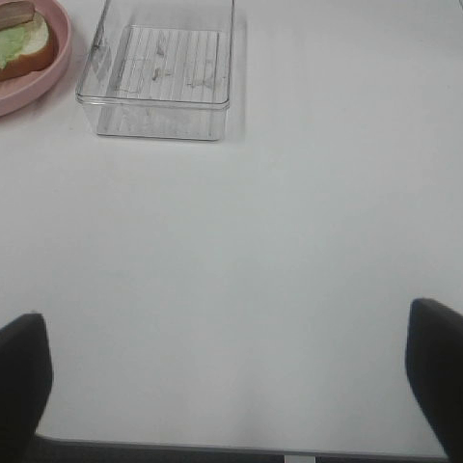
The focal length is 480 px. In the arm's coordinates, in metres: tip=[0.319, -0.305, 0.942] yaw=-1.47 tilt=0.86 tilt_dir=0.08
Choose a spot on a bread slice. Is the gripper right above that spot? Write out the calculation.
Bread slice: at (36, 55)
Where the gripper would land: (205, 424)
Gap right in the picture ≈ -0.172 m
Gap up in the picture ≈ 0.340 m
Picture right, in the arm's axes = (cos(yaw), sin(yaw)) = (cos(-1.47), sin(-1.47)) = (0.101, -0.995)
Picture up, in the arm's axes = (-sin(yaw), cos(yaw)) = (0.995, 0.101)
Move = gap right * picture right + gap up * picture up = -0.172 * (0.101, -0.995) + 0.340 * (0.995, 0.101) = (0.321, 0.205) m
Target = tip + move = (0.319, -0.305) + (0.321, 0.205) = (0.640, -0.100) m
Length of the move = sqrt(0.321^2 + 0.205^2) = 0.381 m
Lined up (within 0.02 m)? 0.381 >= 0.02, so no
